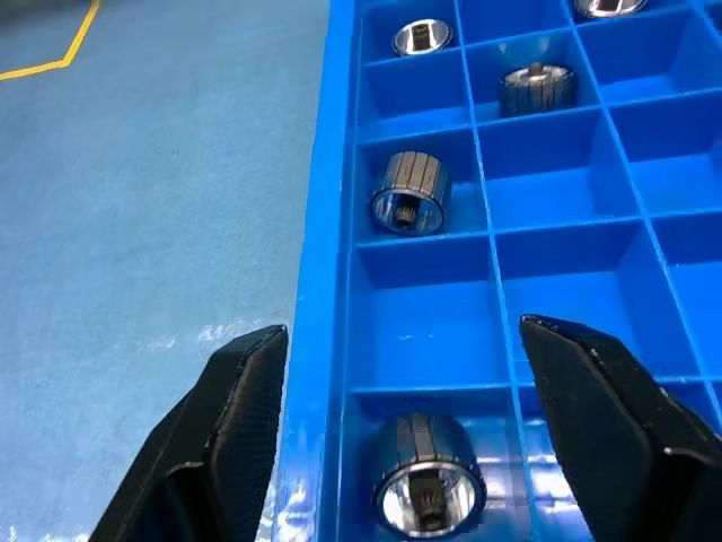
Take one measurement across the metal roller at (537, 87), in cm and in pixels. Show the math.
Physical span ~ 3.3 cm
Opposite edges: (500, 93), (575, 81)
Span in the image = sqrt((575 - 500)**2 + (93 - 81)**2) = 76 px
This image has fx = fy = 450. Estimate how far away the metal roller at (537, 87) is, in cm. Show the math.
Depth = focal length * physical span / span in the image = 450 * 3.3 / 76 = 19.5 cm
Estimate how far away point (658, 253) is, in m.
0.144
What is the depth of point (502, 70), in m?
0.223
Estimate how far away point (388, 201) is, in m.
0.191
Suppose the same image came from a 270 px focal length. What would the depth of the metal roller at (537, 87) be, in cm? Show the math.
Depth = focal length * physical span / span in the image = 270 * 3.3 / 76 = 11.7 cm
